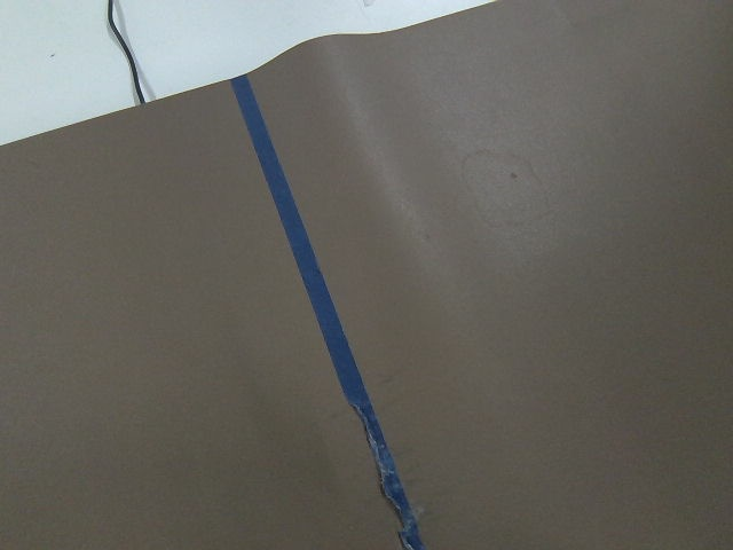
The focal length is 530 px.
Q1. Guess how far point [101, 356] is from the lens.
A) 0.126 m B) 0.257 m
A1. B)

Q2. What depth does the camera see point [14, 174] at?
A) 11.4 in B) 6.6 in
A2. A)

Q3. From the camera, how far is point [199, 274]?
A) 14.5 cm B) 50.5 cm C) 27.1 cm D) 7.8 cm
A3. C)

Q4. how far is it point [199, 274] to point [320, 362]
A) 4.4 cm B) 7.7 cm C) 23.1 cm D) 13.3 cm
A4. B)

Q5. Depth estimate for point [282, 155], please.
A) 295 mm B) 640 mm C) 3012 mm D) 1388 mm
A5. A)

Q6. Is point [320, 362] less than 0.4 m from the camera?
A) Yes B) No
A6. A)

